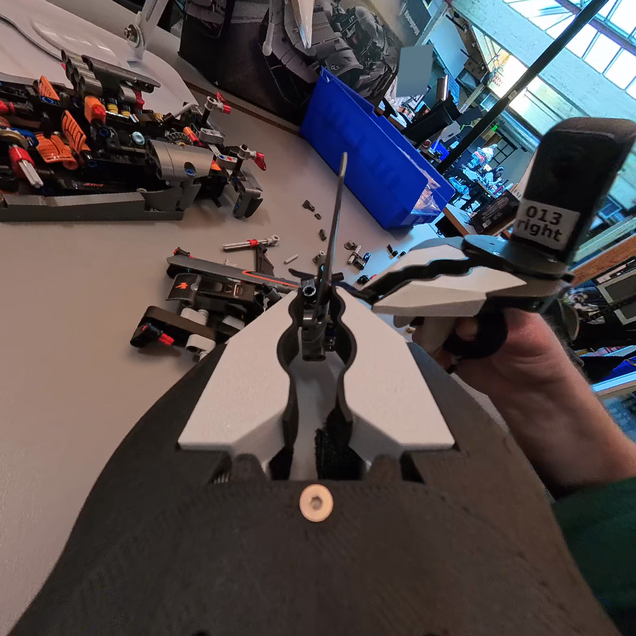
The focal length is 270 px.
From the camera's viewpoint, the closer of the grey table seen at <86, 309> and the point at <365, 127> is the grey table seen at <86, 309>.
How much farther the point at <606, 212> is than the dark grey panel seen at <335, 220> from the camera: 446 cm.
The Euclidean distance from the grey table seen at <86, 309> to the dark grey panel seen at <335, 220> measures 14 cm.
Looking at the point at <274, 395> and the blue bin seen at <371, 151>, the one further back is the blue bin seen at <371, 151>.
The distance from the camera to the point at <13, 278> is 13 cm.
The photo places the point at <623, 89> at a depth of 417 cm.
